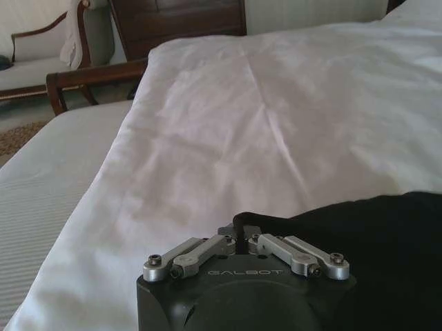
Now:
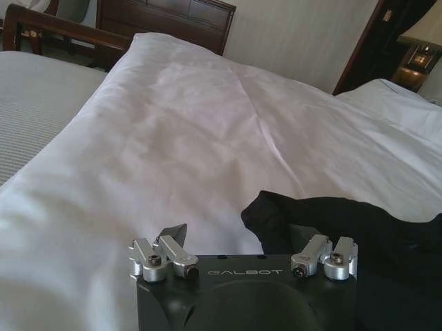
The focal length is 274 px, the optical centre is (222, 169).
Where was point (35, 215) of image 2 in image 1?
[37, 320]
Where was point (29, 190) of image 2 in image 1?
[36, 291]
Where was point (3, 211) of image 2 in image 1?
[16, 320]
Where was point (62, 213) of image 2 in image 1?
[59, 310]
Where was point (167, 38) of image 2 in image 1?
[175, 45]
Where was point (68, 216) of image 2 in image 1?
[65, 312]
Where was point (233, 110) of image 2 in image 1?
[238, 110]
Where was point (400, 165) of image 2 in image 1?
out of view
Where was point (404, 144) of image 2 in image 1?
out of view
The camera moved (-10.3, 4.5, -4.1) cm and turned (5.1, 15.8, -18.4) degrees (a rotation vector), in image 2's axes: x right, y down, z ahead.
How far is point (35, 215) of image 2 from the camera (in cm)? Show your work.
In image 1: (37, 320)
Lens distortion: small
Without the rotation = (37, 320) rotated by (-5.1, -15.8, 18.4) degrees = (-184, 301)
Shift in x = -184 − 35 = -219 px
Pixels from centre = -184 − 222 = -406 px
Depth = (focal length × move right − pixels from centre × move ahead) ÷ shift = (274 × (-10.3) − (-406) × (-4.1)) ÷ (-219) = (-2822.2 − 1664.6) ÷ (-219) = -4486.8 ÷ (-219) = 20.5 cm
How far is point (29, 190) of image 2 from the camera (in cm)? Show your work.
In image 1: (36, 291)
Lens distortion: small
Without the rotation = (36, 291) rotated by (-5.1, -15.8, 18.4) degrees = (-166, 261)
Shift in x = -166 − 29 = -195 px
Pixels from centre = -166 − 222 = -388 px
Depth = (focal length × move right − pixels from centre × move ahead) ÷ shift = (274 × (-10.3) − (-388) × (-4.1)) ÷ (-195) = (-2822.2 − 1590.8) ÷ (-195) = -4413 ÷ (-195) = 22.6 cm
